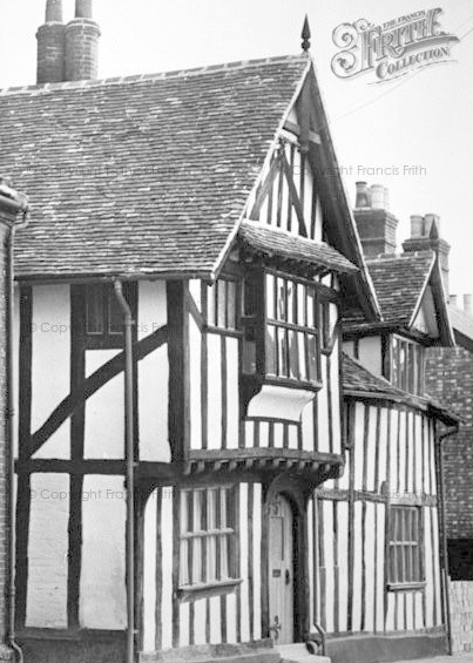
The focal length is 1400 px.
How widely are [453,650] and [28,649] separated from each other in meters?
10.7

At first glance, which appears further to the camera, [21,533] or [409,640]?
[409,640]

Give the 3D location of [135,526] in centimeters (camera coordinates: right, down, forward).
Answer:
(-124, 239, 1718)

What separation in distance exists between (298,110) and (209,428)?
16.9 feet

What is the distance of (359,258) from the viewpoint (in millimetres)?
20945

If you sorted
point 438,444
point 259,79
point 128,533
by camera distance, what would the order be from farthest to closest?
1. point 438,444
2. point 259,79
3. point 128,533

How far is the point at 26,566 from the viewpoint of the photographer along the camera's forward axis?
17735 mm

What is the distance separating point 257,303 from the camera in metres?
18.5

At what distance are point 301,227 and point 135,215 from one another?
9.82ft

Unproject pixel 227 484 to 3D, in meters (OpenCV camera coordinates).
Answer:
(-0.13, 2.04, 18.76)

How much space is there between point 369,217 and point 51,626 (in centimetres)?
1368

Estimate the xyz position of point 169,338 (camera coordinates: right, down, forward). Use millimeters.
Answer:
(-829, 87, 17378)

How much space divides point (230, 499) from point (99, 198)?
441 centimetres

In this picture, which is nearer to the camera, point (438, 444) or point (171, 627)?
point (171, 627)

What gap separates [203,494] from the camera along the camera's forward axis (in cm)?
1835

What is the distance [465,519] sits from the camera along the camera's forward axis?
29.6 metres

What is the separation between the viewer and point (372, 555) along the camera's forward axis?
74.8ft

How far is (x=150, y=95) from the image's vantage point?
68.4 feet

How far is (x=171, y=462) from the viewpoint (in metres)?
17.1

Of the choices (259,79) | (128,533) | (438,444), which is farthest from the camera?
(438,444)

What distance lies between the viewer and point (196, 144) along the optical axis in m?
19.3

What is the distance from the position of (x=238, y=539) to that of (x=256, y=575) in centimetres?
71

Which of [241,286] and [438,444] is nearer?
[241,286]
